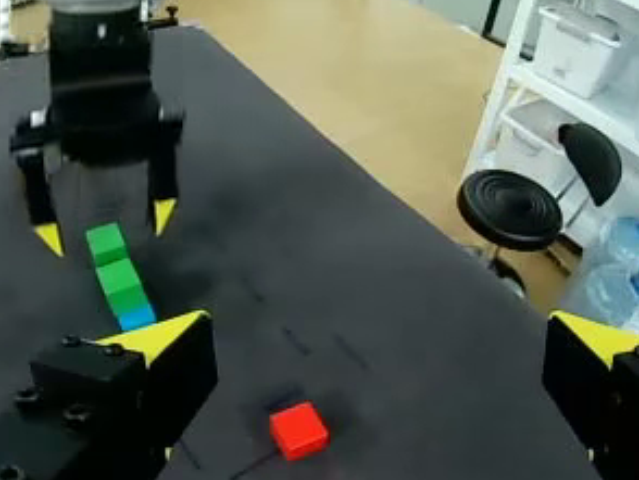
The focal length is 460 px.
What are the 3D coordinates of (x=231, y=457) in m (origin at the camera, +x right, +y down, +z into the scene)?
(-0.070, 0.162, 0.311)

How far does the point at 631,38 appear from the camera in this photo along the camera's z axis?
1.293m

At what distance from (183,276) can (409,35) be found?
9.908ft

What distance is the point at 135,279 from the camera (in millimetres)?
344

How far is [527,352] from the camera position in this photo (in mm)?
395

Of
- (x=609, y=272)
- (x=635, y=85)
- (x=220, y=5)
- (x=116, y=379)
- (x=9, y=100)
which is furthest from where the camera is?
(x=220, y=5)

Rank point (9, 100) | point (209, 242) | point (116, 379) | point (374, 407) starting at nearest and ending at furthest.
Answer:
point (116, 379)
point (374, 407)
point (209, 242)
point (9, 100)

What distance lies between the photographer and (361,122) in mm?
2068

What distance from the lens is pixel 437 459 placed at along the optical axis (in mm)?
321

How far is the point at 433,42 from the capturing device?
2.920m

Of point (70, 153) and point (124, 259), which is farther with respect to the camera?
point (124, 259)

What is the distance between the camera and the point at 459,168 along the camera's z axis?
1893mm

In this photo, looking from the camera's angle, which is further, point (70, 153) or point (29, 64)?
point (29, 64)

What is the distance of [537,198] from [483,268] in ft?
2.778

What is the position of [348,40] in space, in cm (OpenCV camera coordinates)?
(16.6, -128.1, 275.8)

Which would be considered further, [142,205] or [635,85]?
[635,85]

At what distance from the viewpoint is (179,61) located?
2.417 feet

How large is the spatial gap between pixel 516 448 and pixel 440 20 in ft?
12.009

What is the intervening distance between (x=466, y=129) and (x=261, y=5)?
1929 millimetres

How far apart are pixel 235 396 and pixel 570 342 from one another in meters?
0.301

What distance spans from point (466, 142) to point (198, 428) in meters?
1.979

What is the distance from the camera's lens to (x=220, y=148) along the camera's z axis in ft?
1.885

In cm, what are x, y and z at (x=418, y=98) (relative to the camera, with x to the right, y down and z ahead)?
(51.2, -73.9, 229.0)
